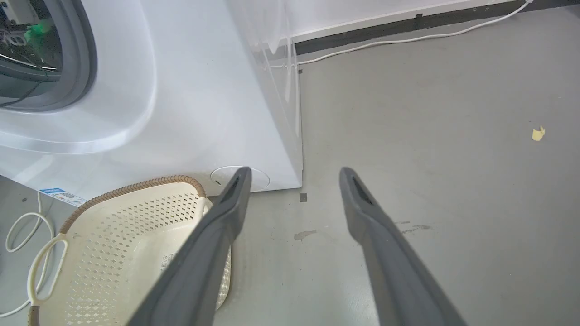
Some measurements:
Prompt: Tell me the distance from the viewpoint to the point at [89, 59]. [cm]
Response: About 25.2cm

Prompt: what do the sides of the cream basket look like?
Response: they're covered in rows of small holes.

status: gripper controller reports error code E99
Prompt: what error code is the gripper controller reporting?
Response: the gripper controller is reporting error code E99.

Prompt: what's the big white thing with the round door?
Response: a washing machine

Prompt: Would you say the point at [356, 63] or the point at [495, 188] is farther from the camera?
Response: The point at [356, 63]

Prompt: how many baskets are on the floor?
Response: just one

